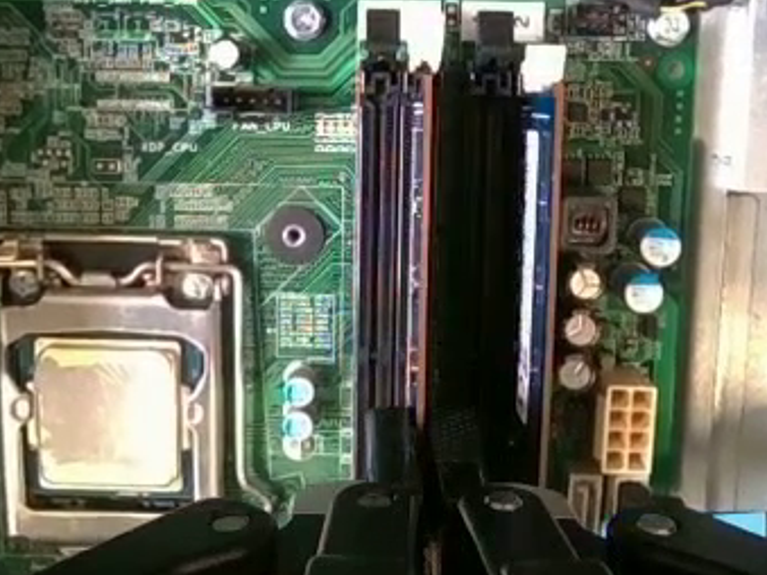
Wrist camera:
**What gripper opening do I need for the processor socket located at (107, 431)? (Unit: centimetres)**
That'd be about 3.0 centimetres.

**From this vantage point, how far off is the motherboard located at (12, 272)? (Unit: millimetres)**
I'd say 182 millimetres.

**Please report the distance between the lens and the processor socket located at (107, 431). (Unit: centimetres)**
The depth is 18.4 centimetres.

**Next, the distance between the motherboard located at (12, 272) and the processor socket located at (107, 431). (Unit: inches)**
Around 1.5 inches, point to point.

